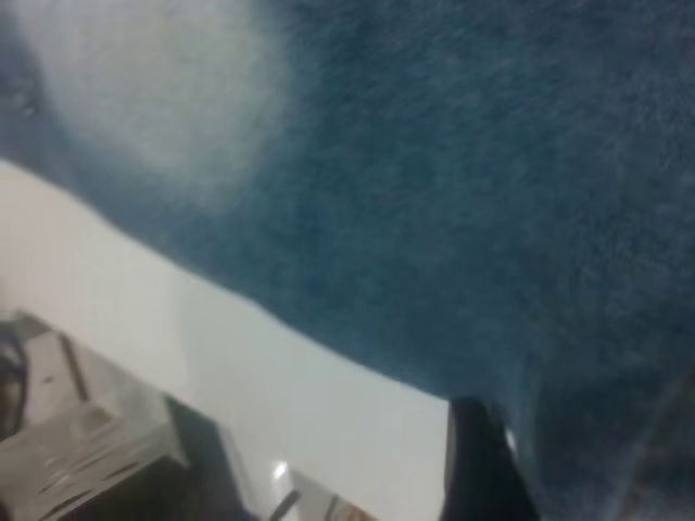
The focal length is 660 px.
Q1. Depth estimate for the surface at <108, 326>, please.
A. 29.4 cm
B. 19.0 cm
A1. A. 29.4 cm

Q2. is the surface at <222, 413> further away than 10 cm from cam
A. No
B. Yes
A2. B. Yes

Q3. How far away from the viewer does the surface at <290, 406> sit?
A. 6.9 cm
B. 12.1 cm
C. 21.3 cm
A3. C. 21.3 cm

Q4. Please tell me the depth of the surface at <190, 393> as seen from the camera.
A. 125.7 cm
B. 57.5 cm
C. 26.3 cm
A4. C. 26.3 cm

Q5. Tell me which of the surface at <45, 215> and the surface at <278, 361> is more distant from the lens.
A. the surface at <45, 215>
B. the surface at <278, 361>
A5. A. the surface at <45, 215>

